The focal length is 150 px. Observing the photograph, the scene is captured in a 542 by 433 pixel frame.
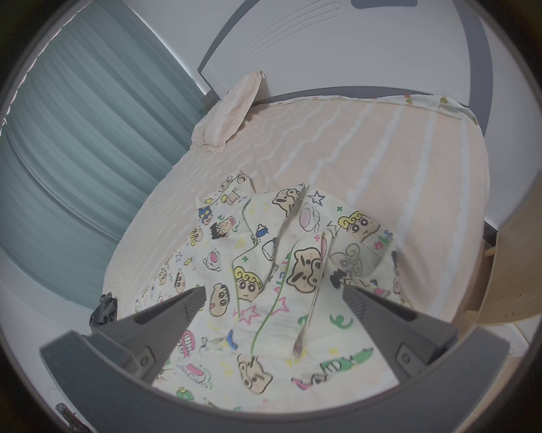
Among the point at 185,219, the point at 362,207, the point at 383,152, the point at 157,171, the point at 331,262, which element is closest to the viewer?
the point at 331,262

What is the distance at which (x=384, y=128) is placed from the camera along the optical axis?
219 mm

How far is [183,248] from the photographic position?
12.26 inches

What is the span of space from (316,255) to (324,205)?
3.05 inches

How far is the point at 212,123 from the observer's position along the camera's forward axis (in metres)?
0.571

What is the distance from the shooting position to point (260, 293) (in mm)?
170

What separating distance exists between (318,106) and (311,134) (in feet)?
0.566

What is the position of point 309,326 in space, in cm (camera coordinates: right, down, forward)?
(3.7, 10.5, 11.7)

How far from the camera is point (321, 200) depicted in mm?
205

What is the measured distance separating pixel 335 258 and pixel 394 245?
2.60 inches

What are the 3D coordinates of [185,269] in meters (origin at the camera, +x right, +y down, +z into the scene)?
(-0.178, 0.109, 0.269)

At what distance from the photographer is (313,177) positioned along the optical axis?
0.775 feet

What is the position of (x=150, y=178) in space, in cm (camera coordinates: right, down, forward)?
(-117.8, -37.4, 116.3)

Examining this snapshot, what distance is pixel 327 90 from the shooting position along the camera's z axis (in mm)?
387

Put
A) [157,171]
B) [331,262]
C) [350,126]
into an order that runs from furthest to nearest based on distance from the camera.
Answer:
[157,171]
[350,126]
[331,262]

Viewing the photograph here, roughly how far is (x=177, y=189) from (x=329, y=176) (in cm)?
64.6

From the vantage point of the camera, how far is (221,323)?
16.9cm

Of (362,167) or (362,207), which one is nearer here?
(362,207)

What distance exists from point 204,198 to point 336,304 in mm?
368

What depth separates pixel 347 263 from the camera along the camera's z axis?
14.6 centimetres

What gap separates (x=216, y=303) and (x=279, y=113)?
1.997ft

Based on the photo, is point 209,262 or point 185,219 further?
point 185,219

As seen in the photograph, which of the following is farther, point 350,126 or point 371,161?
point 350,126
